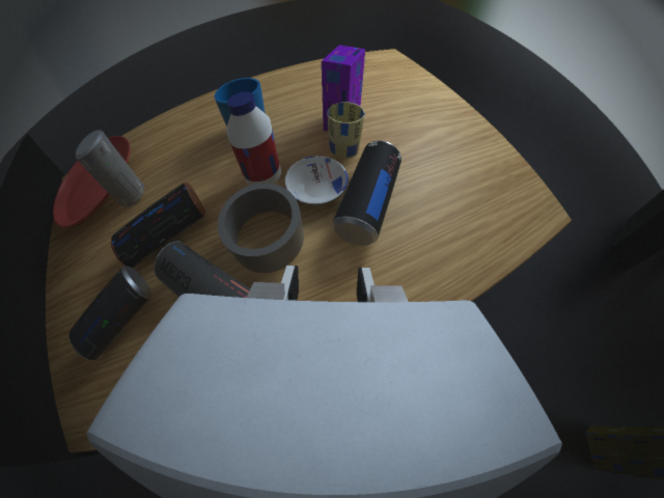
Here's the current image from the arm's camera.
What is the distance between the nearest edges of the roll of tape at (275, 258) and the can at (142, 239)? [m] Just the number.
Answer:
0.041
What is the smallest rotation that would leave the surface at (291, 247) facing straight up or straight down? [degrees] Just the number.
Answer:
90
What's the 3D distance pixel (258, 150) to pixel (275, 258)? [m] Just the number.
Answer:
0.129
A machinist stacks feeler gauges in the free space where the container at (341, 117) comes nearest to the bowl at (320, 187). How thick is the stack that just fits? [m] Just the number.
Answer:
0.022
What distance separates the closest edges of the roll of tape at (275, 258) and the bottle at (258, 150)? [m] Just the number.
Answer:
0.032
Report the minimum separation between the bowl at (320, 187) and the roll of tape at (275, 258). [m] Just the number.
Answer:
0.009
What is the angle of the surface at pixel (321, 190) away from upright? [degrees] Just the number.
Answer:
89
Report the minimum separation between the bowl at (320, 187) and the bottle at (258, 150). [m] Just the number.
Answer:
0.017
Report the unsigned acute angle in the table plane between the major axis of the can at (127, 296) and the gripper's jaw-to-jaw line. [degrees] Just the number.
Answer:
49
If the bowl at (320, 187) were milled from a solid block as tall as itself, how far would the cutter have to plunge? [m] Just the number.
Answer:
0.019
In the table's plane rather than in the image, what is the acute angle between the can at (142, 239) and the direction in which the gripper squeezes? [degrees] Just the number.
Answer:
38
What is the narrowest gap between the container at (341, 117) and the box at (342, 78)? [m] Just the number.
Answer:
0.005
